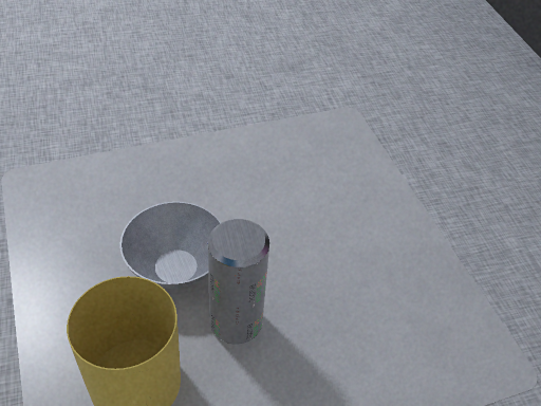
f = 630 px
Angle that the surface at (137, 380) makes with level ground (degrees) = 89°
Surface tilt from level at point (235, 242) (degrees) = 0°
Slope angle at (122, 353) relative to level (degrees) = 0°
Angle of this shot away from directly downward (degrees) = 42°
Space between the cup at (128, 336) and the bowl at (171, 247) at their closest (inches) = 1.5 in
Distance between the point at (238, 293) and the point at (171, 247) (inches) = 6.4 in
